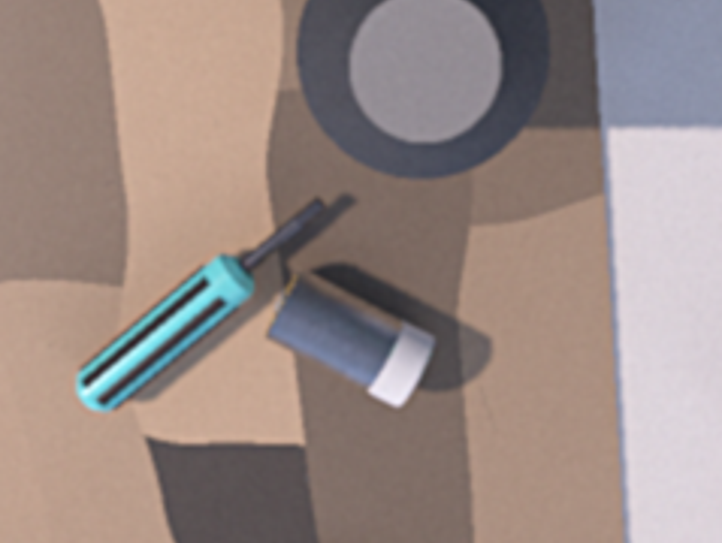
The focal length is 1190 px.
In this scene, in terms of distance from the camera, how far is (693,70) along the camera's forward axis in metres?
0.383

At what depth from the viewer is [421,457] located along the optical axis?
41.6cm

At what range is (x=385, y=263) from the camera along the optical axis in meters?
0.400

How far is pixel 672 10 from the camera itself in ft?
1.244

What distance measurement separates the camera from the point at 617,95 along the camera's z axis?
15.20 inches

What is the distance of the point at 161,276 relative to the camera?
0.404 m

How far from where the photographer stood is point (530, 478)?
0.416 metres
